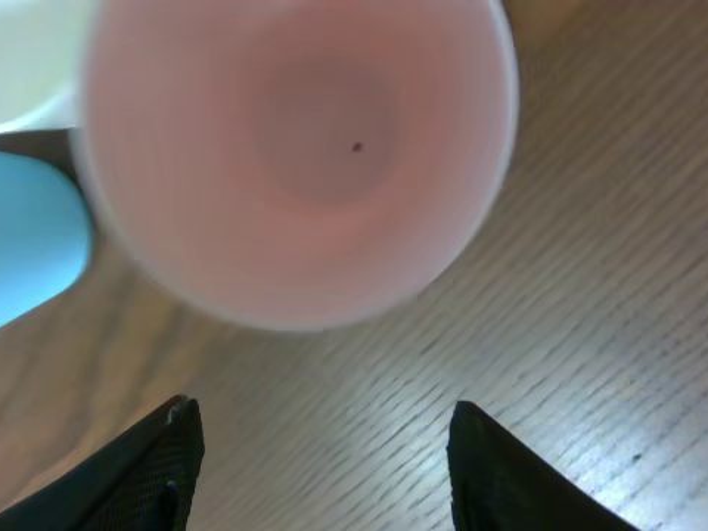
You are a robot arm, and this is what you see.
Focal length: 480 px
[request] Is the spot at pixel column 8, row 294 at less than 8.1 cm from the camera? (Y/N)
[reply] N
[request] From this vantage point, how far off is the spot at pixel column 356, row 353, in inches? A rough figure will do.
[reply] Close to 7 in.
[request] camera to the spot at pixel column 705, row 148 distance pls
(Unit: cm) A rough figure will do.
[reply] It's 15 cm away.
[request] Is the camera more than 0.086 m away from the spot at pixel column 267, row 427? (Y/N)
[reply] Y
